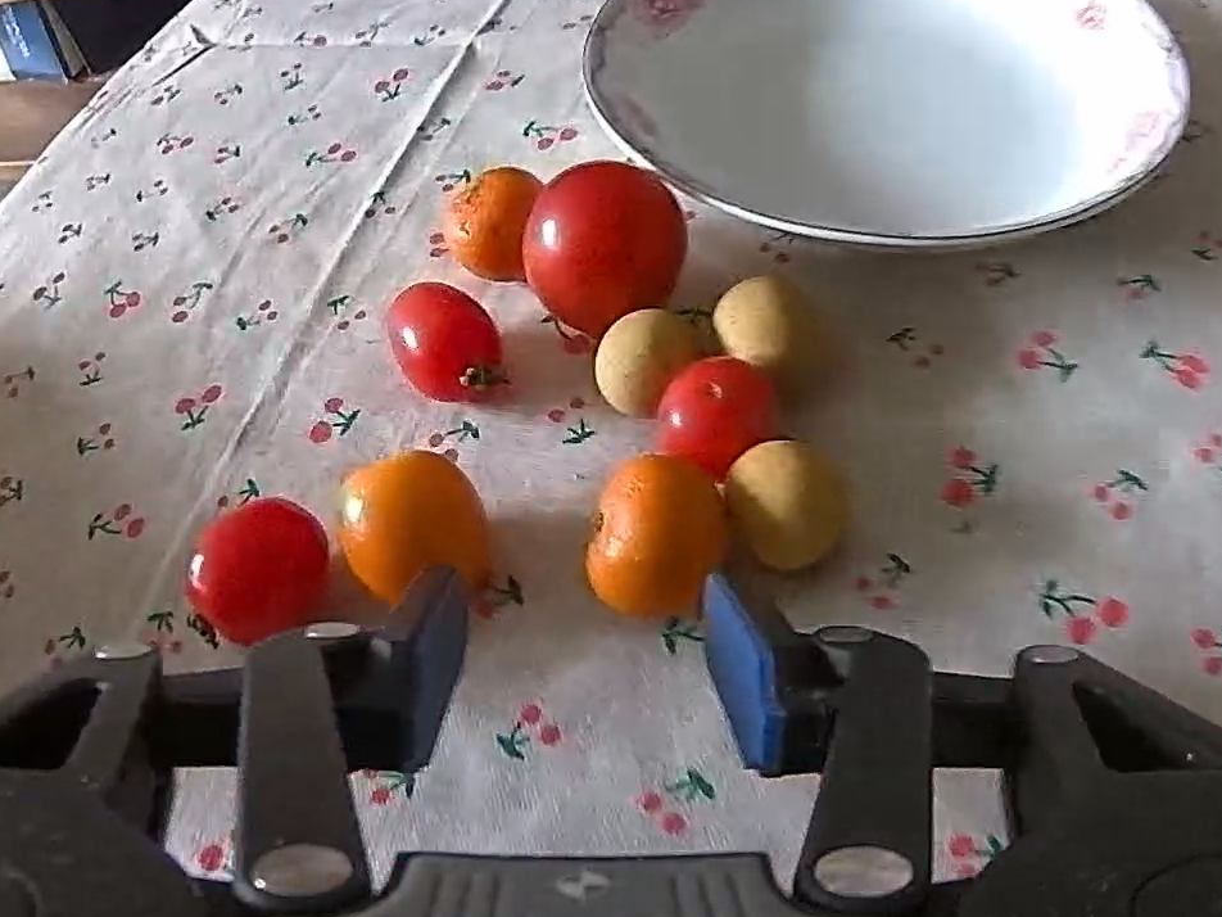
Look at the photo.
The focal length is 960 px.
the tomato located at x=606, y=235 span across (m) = 0.04
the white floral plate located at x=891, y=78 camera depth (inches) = 12
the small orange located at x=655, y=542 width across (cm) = 3
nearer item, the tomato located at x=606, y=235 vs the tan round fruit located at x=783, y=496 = tan round fruit
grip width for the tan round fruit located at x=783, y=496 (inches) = 1
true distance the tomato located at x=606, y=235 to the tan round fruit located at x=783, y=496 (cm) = 8
